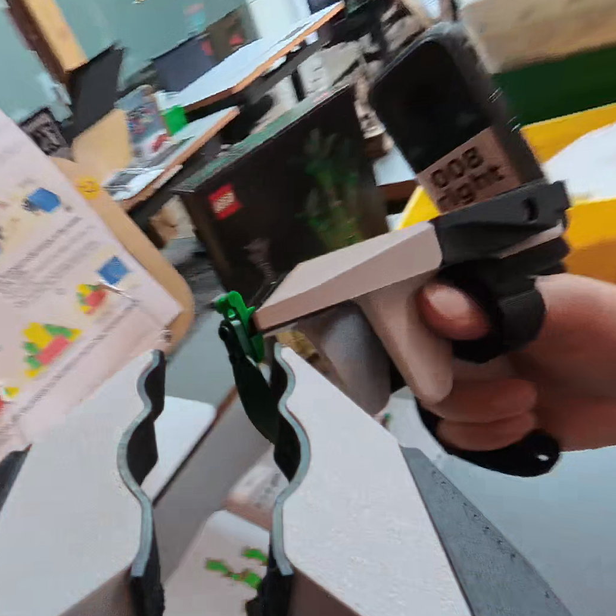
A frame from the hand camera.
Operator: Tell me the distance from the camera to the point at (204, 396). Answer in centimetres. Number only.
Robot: 63.9
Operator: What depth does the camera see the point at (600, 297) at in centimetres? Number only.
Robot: 19.6
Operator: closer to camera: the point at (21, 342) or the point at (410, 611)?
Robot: point at (410, 611)
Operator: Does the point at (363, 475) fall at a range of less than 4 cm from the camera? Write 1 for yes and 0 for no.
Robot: 0
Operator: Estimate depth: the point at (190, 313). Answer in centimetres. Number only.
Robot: 55.5
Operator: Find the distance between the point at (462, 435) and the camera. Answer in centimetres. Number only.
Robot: 21.3
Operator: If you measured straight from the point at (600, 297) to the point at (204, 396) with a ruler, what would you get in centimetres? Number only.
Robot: 52.3
